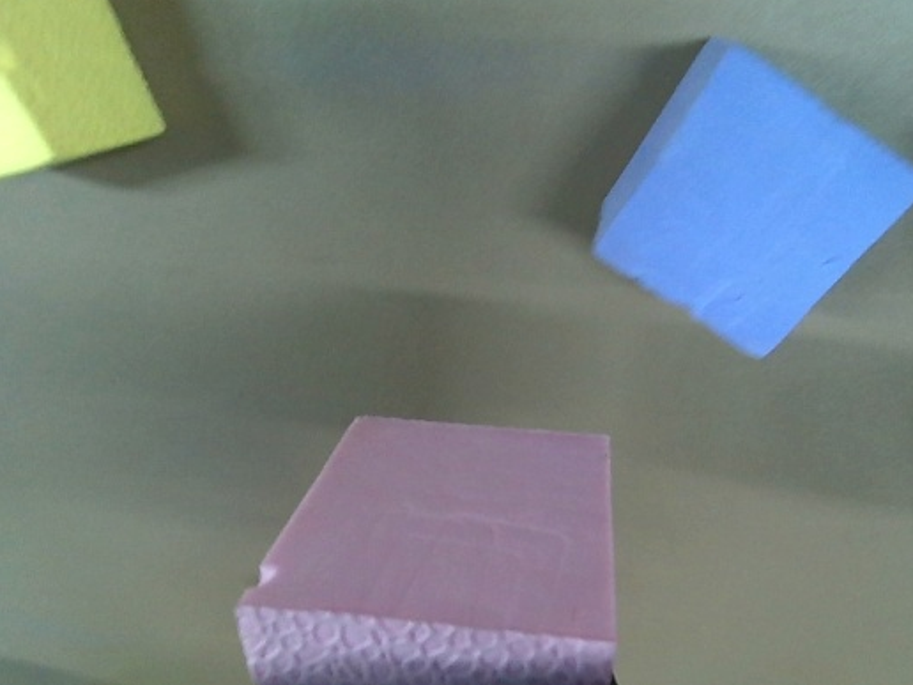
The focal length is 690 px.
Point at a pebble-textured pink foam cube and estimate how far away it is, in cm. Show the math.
Position in the image: (427, 620)
Edge pixels: (239, 621), (614, 621)
Apparent span = 614 - 239 = 375 px
Physical span ~ 6.0 cm
Distance = focal length * physical span / apparent span = 690 * 6.0 / 375 = 11.0 cm
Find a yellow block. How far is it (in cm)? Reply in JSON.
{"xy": [34, 76], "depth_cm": 20.5}
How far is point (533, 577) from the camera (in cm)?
11.6
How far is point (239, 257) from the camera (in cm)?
27.7
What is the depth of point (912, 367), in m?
0.244
